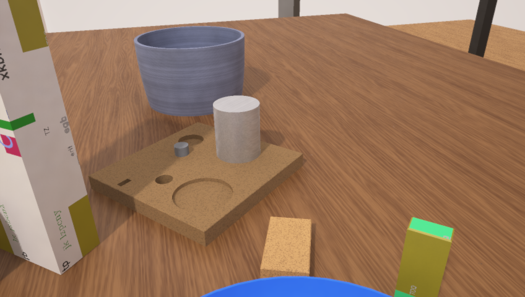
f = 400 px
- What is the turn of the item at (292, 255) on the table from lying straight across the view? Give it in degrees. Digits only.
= 82
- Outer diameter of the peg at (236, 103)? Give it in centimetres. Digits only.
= 5
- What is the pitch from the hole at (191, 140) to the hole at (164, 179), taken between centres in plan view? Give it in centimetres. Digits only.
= 8
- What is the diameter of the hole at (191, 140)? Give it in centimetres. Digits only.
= 3
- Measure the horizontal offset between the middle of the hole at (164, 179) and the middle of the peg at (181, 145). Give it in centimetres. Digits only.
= 5
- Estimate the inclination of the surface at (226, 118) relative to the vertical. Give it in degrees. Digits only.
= 0
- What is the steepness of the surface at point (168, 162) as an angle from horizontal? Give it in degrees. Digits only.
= 0
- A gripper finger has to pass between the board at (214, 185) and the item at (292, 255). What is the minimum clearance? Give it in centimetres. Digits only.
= 3
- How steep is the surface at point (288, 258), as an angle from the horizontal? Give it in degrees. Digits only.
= 0
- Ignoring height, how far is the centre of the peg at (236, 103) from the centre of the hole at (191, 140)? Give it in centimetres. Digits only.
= 6
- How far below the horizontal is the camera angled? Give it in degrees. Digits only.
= 27
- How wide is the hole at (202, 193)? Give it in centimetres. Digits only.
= 5
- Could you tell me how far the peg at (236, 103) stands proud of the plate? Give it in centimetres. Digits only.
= 5
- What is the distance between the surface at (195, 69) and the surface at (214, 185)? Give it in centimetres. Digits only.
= 20
